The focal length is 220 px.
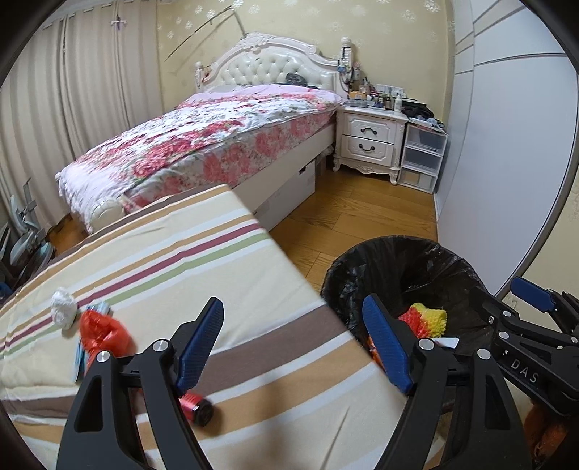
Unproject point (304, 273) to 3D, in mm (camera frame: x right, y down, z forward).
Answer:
(56, 138, 1020)

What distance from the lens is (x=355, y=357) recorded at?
14.0cm

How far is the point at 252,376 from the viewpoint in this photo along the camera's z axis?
5.24 inches

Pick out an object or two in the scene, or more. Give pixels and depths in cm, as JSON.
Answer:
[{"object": "striped tabletop", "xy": [203, 260], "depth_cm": 21.4}]

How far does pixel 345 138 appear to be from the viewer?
1527 millimetres

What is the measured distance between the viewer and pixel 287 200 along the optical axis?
1257mm

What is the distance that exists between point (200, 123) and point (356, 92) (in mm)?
1362

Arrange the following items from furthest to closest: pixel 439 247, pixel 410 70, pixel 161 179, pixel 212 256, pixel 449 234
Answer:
pixel 410 70 > pixel 449 234 > pixel 161 179 > pixel 439 247 > pixel 212 256

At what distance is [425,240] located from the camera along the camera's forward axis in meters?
0.323

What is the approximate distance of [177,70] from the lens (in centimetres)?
205.0

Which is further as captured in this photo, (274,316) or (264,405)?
(274,316)

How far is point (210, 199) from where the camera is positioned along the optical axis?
0.299m

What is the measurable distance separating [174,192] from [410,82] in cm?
195.6

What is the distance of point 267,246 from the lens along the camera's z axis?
8.84 inches

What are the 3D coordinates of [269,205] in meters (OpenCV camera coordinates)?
(-0.120, -0.191, 1.115)

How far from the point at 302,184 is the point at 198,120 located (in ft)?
2.373

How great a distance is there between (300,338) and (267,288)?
0.053 meters

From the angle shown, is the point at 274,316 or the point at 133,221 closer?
the point at 274,316
